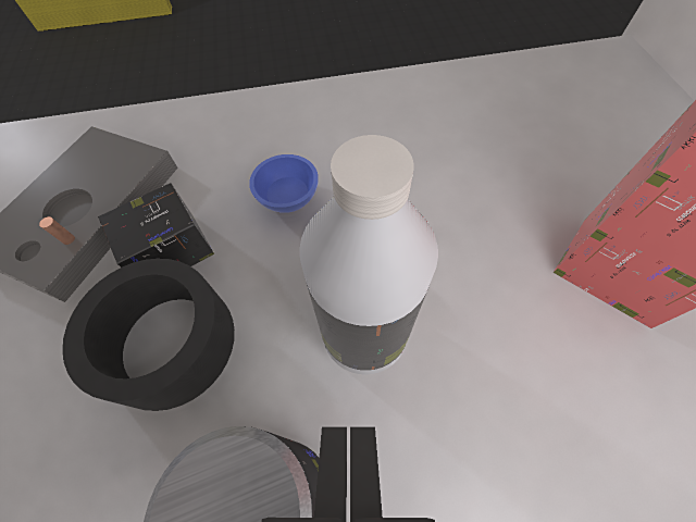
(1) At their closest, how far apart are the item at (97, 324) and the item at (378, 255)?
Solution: 7.2 centimeters
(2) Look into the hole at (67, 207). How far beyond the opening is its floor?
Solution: 0.8 centimeters
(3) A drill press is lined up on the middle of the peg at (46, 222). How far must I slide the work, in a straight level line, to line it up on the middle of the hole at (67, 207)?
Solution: 3.8 centimeters
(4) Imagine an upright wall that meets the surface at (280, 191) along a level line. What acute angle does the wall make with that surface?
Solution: 90 degrees
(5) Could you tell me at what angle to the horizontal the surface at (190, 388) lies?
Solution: 90 degrees
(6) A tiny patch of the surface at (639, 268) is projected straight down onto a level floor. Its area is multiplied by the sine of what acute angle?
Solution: 0 degrees
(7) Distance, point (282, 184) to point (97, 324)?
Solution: 19.8 centimeters
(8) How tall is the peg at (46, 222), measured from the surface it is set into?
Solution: 2.6 centimeters
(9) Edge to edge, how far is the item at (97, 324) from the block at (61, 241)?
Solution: 5.6 centimeters
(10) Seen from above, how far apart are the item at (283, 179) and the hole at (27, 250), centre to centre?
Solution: 22.8 centimeters
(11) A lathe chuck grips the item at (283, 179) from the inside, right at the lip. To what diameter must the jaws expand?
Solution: 5.7 centimeters
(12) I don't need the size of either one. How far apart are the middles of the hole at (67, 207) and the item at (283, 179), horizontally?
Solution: 20.0 centimeters
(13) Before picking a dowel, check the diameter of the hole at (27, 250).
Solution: 2.1 centimeters
